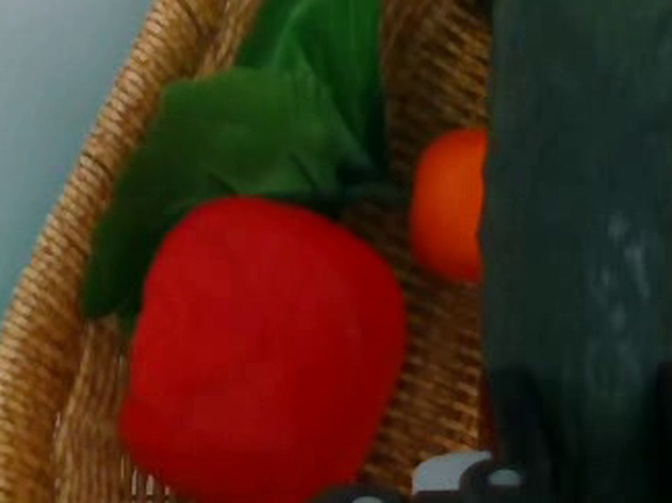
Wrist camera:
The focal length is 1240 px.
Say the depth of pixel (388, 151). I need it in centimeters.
Along the camera's viewing axis, pixel (388, 151) is 36.1 centimeters out.
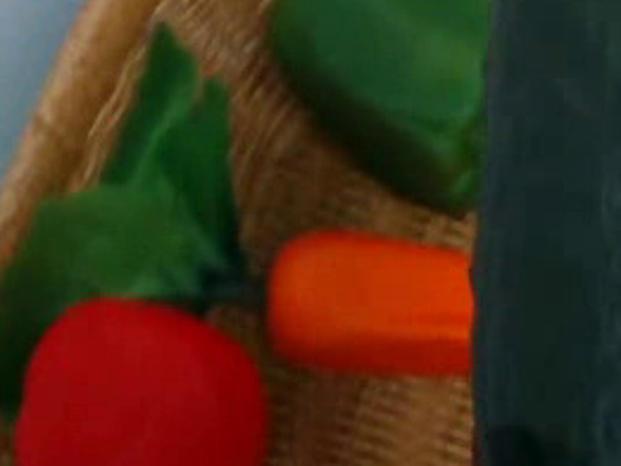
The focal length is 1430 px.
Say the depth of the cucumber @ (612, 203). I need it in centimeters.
Along the camera's viewing axis, the cucumber @ (612, 203) is 17.5 centimeters out.
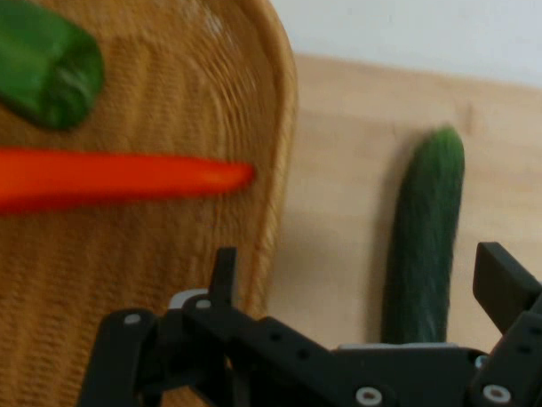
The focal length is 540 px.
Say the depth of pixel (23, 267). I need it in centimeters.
Along the camera's viewing axis, pixel (23, 267) is 33.8 centimeters out.
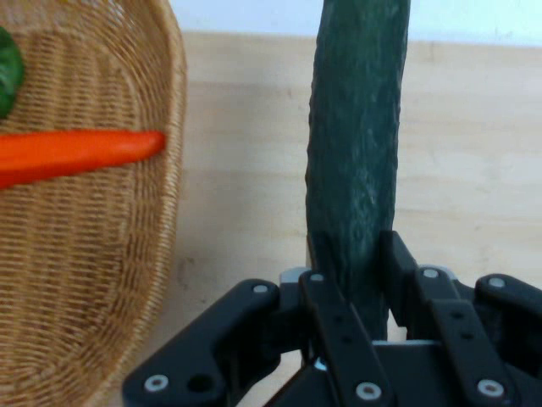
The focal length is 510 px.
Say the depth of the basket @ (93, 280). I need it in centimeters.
Along the camera's viewing axis, the basket @ (93, 280) is 35.9 centimeters out.
